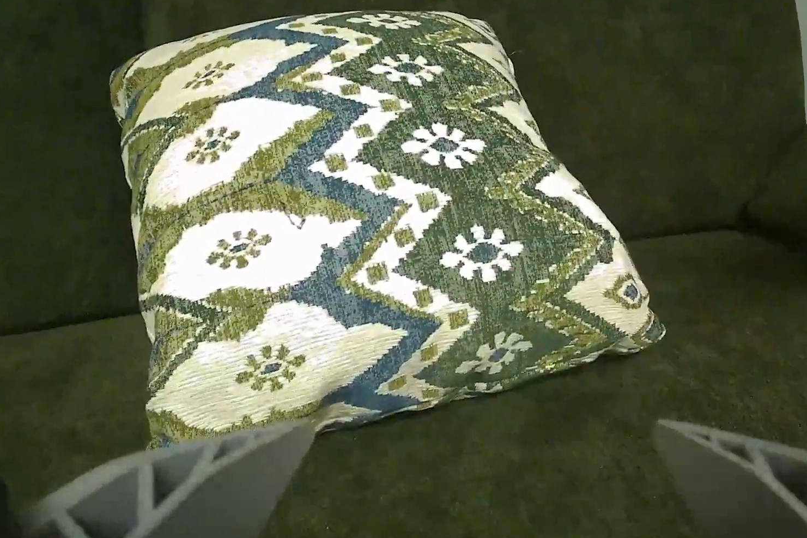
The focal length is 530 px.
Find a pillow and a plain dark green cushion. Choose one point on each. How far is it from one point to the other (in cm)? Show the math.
Pillow: pixel (365, 242), depth ≈ 34.8 cm
Plain dark green cushion: pixel (656, 54), depth ≈ 72.2 cm
Offset in the image plane ≈ 43.7 cm
Depth offset = 72.2 - 34.8 = 37.4 cm
Distance = √(offset in the image plane² + depth offset²) = √(43.7² + 37.4²) = 57.5 cm
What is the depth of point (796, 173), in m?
0.74
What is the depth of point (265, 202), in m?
0.35
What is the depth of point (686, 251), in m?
0.73
